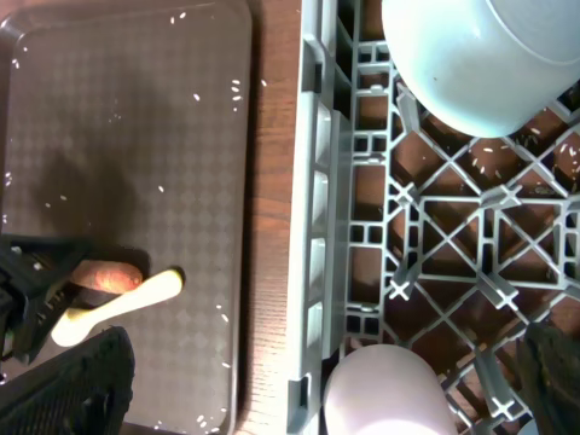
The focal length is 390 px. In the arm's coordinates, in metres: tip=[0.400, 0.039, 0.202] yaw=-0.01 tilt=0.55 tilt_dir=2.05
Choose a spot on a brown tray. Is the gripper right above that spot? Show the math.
Brown tray: pixel (116, 128)
Going straight down, the gripper lands at: (391, 280)
Offset right in the picture ≈ -0.259 m
Offset up in the picture ≈ 0.130 m
Picture right, in the arm's axes = (cos(yaw), sin(yaw)) = (cos(-0.01), sin(-0.01)) = (1.000, -0.010)
Picture up, in the arm's axes = (-sin(yaw), cos(yaw)) = (0.010, 1.000)
Move = offset right × picture right + offset up × picture up = -0.259 × (1.000, -0.010) + 0.130 × (0.010, 1.000) = (-0.258, 0.133) m
Goal = tip + move = (0.400, 0.039) + (-0.258, 0.133) = (0.142, 0.172) m
Distance to move = √((-0.258)² + 0.133²) = 0.290 m
Lined up (within 0.02 m)? 0.290 ≥ 0.02, so no
